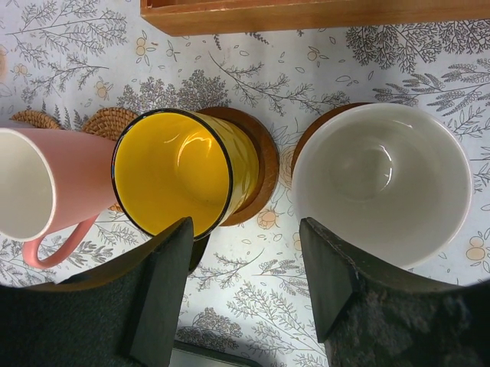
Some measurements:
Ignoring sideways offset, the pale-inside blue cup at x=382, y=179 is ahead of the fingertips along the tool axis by 0.07 meters.
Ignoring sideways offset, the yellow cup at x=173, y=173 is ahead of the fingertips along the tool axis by 0.10 meters.
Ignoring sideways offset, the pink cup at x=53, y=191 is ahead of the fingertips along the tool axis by 0.04 meters.
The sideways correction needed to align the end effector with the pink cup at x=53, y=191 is 0.13 meters to the left.
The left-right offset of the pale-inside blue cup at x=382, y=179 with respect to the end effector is 0.10 meters to the right.
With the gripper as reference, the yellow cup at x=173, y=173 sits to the left.
